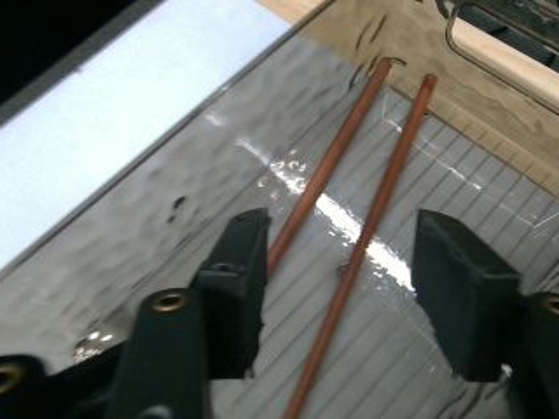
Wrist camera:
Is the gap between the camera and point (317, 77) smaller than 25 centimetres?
Yes.

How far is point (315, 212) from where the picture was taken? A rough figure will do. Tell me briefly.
21 centimetres or so.

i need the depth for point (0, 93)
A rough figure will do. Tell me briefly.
Roughly 27 centimetres from the viewpoint.

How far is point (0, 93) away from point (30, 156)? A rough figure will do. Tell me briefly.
Straight line: 6 centimetres.

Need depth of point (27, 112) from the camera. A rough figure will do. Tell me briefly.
Point (27, 112) sits about 26 centimetres away.

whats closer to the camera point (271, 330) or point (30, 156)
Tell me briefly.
Point (271, 330), I think.

